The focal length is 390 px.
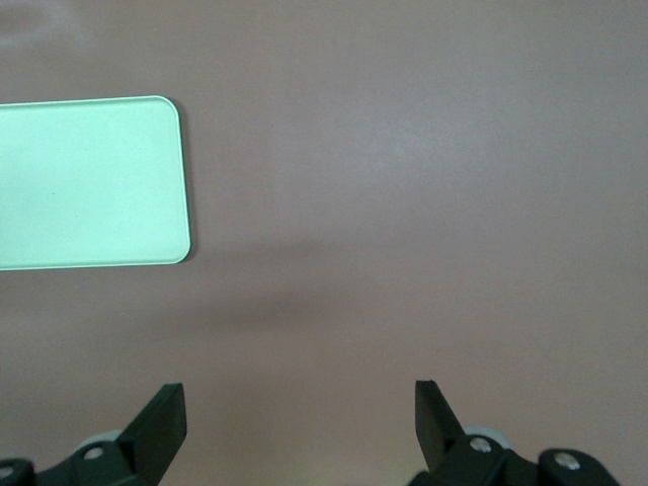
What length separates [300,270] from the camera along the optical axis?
2.110 feet

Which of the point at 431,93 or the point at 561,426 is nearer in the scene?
the point at 431,93

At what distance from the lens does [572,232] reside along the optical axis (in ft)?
2.008

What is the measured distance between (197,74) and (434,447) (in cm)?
62.7

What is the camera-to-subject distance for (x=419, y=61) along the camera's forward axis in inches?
23.04

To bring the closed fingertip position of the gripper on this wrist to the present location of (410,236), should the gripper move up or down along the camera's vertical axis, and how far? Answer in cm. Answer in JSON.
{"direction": "up", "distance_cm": 7.3}

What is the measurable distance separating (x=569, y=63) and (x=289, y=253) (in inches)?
20.15

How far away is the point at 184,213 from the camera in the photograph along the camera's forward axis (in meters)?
0.634

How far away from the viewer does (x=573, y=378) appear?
648 millimetres

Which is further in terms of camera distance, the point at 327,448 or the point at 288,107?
the point at 327,448

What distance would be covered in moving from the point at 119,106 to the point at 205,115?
13.7cm

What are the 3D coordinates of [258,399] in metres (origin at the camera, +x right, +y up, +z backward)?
(-0.118, -0.270, -0.681)

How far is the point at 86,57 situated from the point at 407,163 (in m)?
0.529

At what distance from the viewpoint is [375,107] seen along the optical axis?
599mm

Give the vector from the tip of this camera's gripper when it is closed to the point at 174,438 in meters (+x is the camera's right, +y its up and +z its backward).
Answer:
(-0.043, -0.009, 0.025)

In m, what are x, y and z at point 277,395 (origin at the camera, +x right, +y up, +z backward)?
(-0.084, -0.262, -0.678)

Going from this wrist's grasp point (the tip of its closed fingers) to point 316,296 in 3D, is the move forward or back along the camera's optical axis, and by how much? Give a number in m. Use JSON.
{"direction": "forward", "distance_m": 0.484}

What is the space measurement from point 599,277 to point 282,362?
535mm

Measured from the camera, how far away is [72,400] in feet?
2.293

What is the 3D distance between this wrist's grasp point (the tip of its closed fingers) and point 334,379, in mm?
533

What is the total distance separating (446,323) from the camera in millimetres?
644

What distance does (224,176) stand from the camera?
0.626 m

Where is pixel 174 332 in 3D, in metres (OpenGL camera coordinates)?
(-0.261, -0.151, -0.670)

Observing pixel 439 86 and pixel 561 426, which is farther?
pixel 561 426

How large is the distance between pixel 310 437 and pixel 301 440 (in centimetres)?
1.7
